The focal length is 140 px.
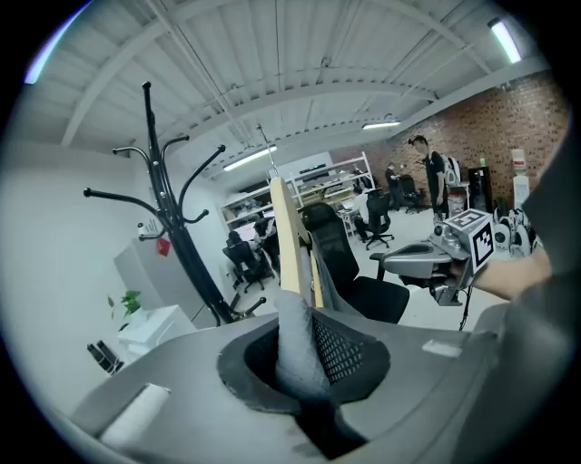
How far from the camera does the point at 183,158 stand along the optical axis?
193.0cm

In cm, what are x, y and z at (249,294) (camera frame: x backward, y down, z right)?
(-231.8, 111.9, -81.6)

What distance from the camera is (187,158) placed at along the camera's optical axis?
200.3 cm

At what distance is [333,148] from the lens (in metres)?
3.324

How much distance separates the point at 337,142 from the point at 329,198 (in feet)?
5.709

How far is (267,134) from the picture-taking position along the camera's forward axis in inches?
96.81

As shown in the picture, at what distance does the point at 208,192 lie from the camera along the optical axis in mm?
2769

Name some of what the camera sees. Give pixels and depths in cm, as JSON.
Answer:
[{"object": "rack", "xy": [168, 209], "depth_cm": 25.7}]

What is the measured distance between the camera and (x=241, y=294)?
2387mm

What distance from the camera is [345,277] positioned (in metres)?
0.985

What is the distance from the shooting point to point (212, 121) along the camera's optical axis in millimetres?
1402

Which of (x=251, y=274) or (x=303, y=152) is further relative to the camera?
(x=303, y=152)

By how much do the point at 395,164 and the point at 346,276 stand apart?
187.77 inches

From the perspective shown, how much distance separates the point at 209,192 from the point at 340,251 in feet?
10.328

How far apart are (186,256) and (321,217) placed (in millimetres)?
837

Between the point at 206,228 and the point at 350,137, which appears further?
the point at 350,137

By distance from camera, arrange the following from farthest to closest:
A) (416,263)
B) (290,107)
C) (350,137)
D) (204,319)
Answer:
(350,137), (290,107), (204,319), (416,263)

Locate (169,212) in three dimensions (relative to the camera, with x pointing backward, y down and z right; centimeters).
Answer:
(-25.8, -5.2, -29.7)
